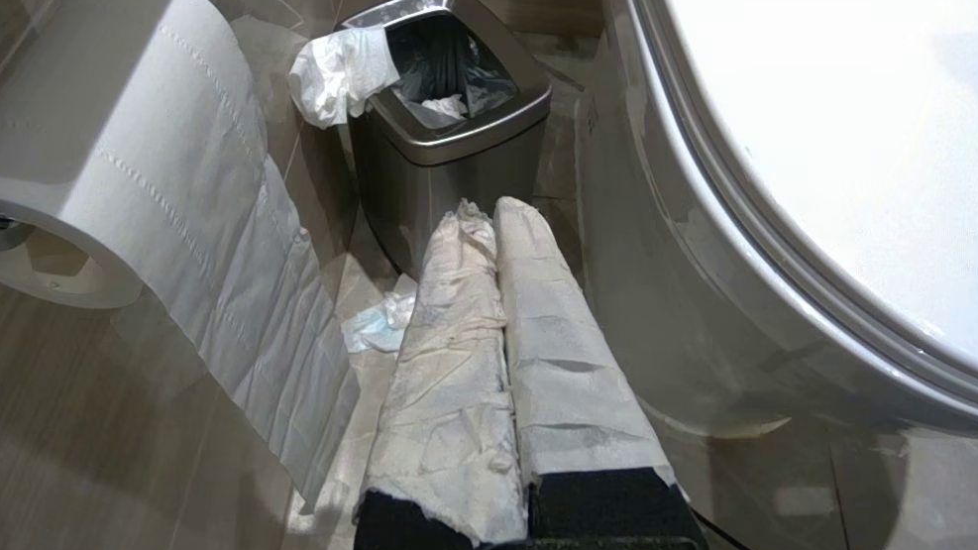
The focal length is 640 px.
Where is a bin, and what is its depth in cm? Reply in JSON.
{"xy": [433, 159], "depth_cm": 61.9}
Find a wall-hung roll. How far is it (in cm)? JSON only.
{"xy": [112, 154], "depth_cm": 16.6}
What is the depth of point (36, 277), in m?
0.173
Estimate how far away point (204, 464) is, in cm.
48.3
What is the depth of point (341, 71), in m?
0.612
